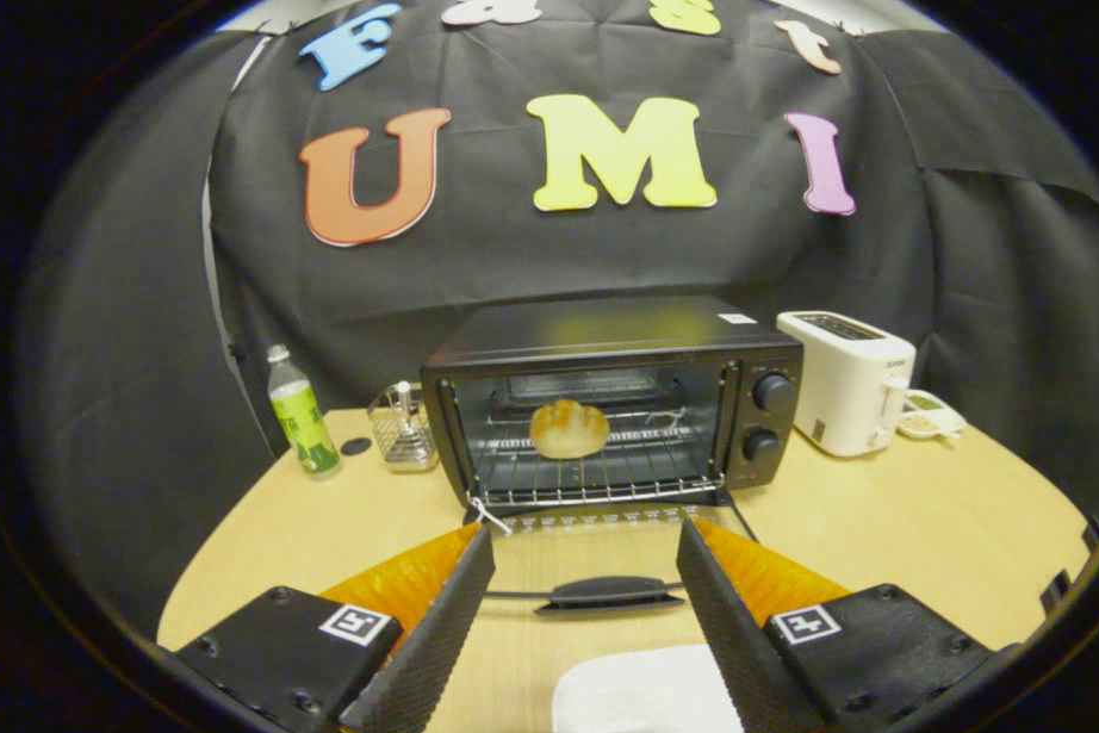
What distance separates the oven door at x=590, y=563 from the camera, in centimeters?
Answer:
Approximately 29.6 cm.
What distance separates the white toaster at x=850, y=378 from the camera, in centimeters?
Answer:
Approximately 35.7 cm.
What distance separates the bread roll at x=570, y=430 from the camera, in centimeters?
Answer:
Approximately 34.0 cm.
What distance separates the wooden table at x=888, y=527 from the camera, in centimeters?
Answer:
Approximately 26.9 cm.
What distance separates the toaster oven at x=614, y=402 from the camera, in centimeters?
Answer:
Approximately 49.5 cm.
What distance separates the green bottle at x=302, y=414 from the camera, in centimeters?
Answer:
Approximately 36.3 cm.
